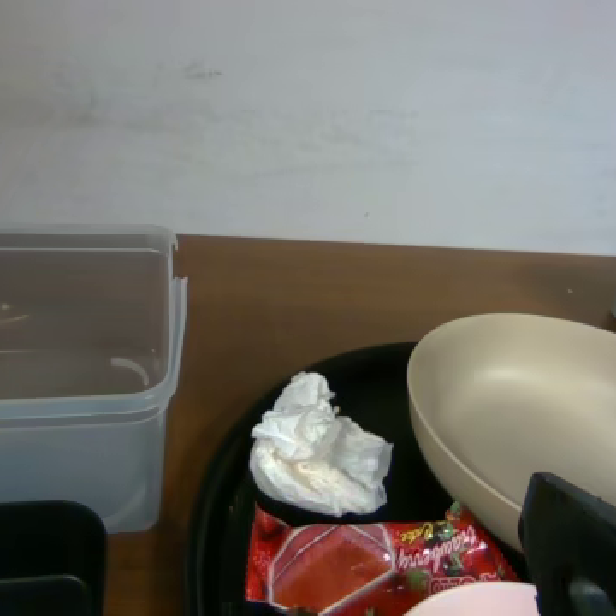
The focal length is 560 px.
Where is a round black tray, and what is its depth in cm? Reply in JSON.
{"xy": [367, 373], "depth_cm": 41.0}
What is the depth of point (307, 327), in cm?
47.6
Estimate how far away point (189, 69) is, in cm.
54.4
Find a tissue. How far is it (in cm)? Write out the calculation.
Position in the image: (320, 461)
Edges: (268, 410), (370, 512)
Apparent span = √((370 - 268)² + (512 - 410)²) = 144 px
Physical span ≈ 7.5 cm
Distance = focal length · physical span / apparent span = 560 · 7.5 / 144 = 29.2 cm
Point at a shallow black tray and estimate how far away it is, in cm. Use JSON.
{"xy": [43, 570], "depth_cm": 25.7}
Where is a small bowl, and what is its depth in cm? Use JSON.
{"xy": [546, 396], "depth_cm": 39.3}
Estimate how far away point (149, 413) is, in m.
0.225
